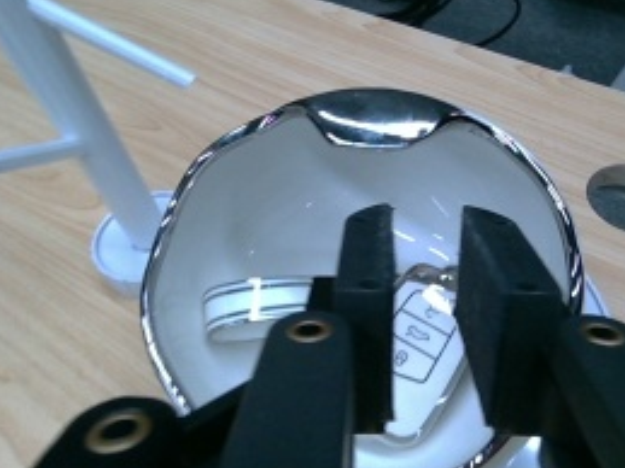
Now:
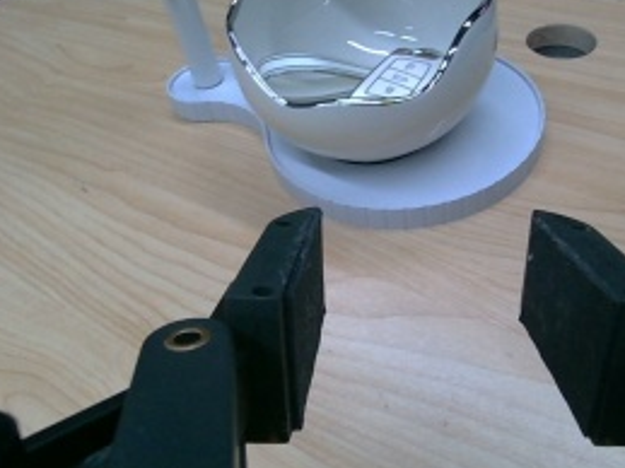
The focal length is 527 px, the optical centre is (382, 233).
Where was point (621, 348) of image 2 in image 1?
on the gripper
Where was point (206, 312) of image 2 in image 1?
out of view
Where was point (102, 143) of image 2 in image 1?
out of view
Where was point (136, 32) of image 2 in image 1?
hidden
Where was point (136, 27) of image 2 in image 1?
hidden
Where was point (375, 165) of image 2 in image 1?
hidden
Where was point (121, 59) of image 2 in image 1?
hidden
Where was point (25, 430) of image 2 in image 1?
out of view
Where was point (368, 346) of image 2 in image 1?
out of view
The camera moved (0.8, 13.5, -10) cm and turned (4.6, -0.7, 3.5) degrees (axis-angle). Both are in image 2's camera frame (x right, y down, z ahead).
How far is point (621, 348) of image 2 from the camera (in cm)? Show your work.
Same point in image 1: it moves with the camera, so can't triangulate
Depth by eye ≈ 7.3 cm
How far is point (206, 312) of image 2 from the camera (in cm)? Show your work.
Same point in image 1: out of view, so can't triangulate
Depth by eye ≈ 25.1 cm
